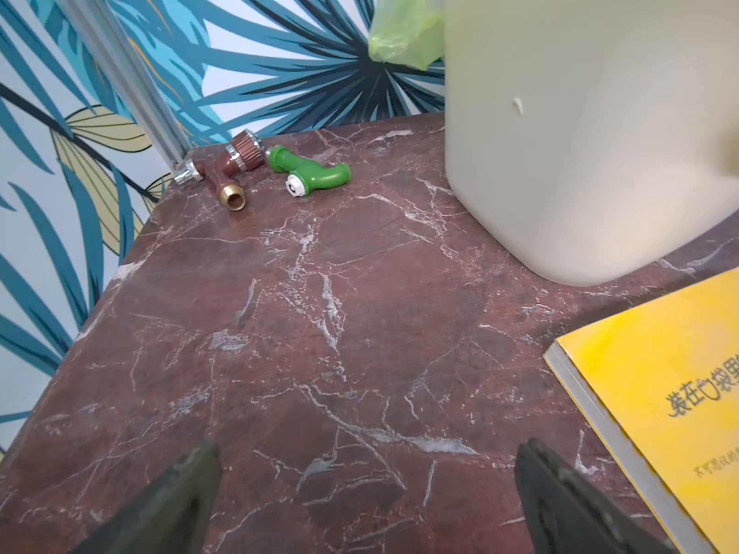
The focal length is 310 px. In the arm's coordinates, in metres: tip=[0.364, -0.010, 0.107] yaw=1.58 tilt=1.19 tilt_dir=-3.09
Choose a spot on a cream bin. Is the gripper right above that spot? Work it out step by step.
Cream bin: at (596, 143)
Going straight down, the gripper lands at: (385, 499)
Error right in the image ≈ 0.115 m
Error up in the image ≈ 0.120 m
Image right, in the arm's axes = (cos(yaw), sin(yaw)) = (cos(1.58), sin(1.58)) = (-0.009, 1.000)
Image up, in the arm's axes = (-sin(yaw), cos(yaw)) = (-1.000, -0.009)
Move = error right × image right + error up × image up = 0.115 × (-0.009, 1.000) + 0.120 × (-1.000, -0.009) = (-0.121, 0.114) m
Goal = tip + move = (0.364, -0.010) + (-0.121, 0.114) = (0.243, 0.104) m
Length of the move = √((-0.121)² + 0.114²) = 0.166 m
Lined up (within 0.02 m)? 0.166 ≥ 0.02, so no
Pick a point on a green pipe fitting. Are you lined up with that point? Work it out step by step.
Green pipe fitting: at (308, 173)
Going straight down, the gripper lands at: (385, 499)
Error right in the image ≈ -0.068 m
Error up in the image ≈ 0.264 m
Image right, in the arm's axes = (cos(yaw), sin(yaw)) = (cos(1.58), sin(1.58)) = (-0.009, 1.000)
Image up, in the arm's axes = (-sin(yaw), cos(yaw)) = (-1.000, -0.009)
Move = error right × image right + error up × image up = -0.068 × (-0.009, 1.000) + 0.264 × (-1.000, -0.009) = (-0.263, -0.070) m
Goal = tip + move = (0.364, -0.010) + (-0.263, -0.070) = (0.101, -0.080) m
Length of the move = √((-0.263)² + (-0.070)²) = 0.272 m
Lined up (within 0.02 m)? 0.272 ≥ 0.02, so no
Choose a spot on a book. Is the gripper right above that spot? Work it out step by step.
Book: at (692, 407)
Going straight down, the gripper lands at: (385, 499)
Error right in the image ≈ 0.161 m
Error up in the image ≈ 0.032 m
Image right, in the arm's axes = (cos(yaw), sin(yaw)) = (cos(1.58), sin(1.58)) = (-0.009, 1.000)
Image up, in the arm's axes = (-sin(yaw), cos(yaw)) = (-1.000, -0.009)
Move = error right × image right + error up × image up = 0.161 × (-0.009, 1.000) + 0.032 × (-1.000, -0.009) = (-0.033, 0.161) m
Goal = tip + move = (0.364, -0.010) + (-0.033, 0.161) = (0.331, 0.151) m
Length of the move = √((-0.033)² + 0.161²) = 0.164 m
Lined up (within 0.02 m)? 0.164 ≥ 0.02, so no
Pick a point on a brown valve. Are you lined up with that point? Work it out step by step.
Brown valve: at (227, 172)
Going straight down, the gripper lands at: (385, 499)
Error right in the image ≈ -0.169 m
Error up in the image ≈ 0.298 m
Image right, in the arm's axes = (cos(yaw), sin(yaw)) = (cos(1.58), sin(1.58)) = (-0.009, 1.000)
Image up, in the arm's axes = (-sin(yaw), cos(yaw)) = (-1.000, -0.009)
Move = error right × image right + error up × image up = -0.169 × (-0.009, 1.000) + 0.298 × (-1.000, -0.009) = (-0.296, -0.172) m
Goal = tip + move = (0.364, -0.010) + (-0.296, -0.172) = (0.068, -0.182) m
Length of the move = √((-0.296)² + (-0.172)²) = 0.342 m
Lined up (within 0.02 m)? 0.342 ≥ 0.02, so no
